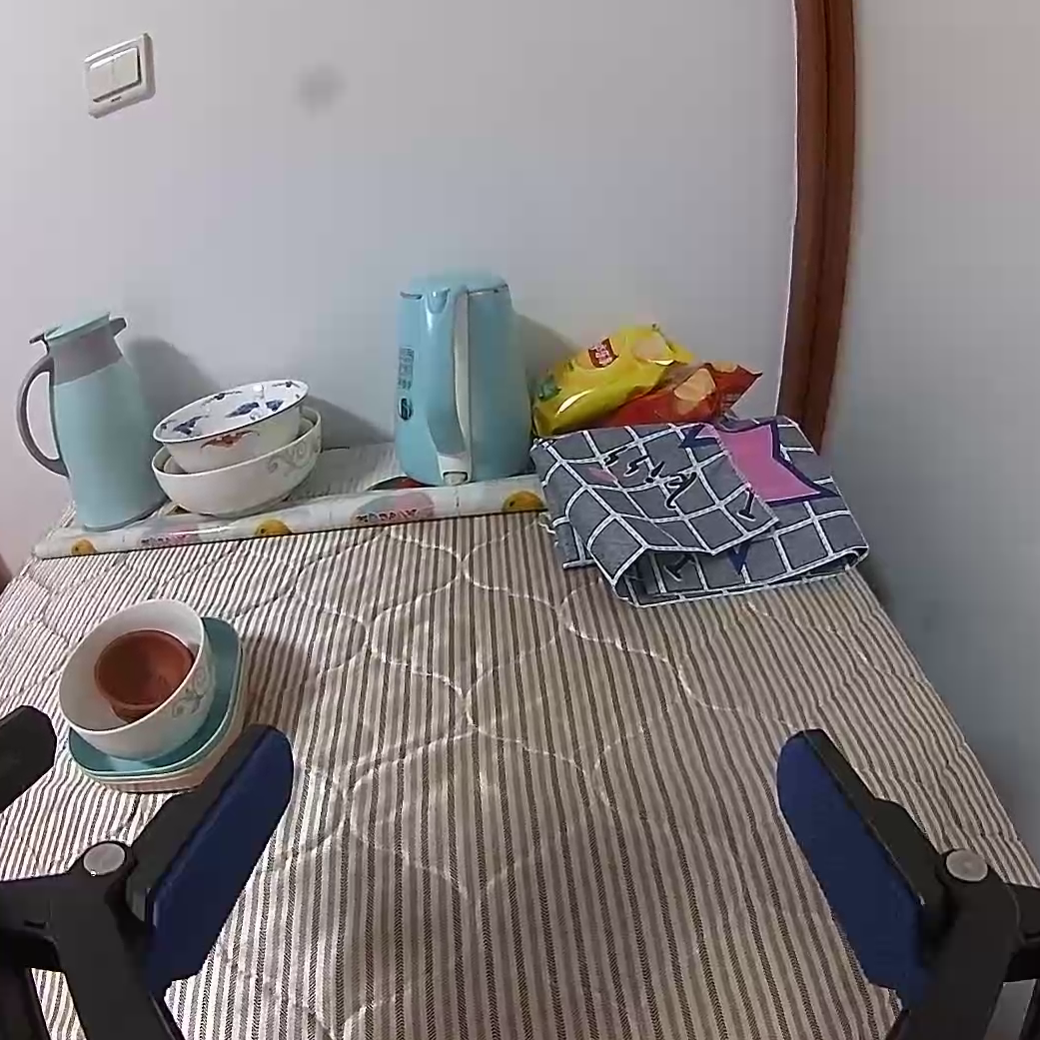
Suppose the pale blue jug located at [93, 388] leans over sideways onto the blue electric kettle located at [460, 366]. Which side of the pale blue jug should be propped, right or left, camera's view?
right
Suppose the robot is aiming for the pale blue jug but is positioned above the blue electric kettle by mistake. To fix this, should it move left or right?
left
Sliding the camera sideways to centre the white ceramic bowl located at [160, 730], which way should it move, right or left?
left
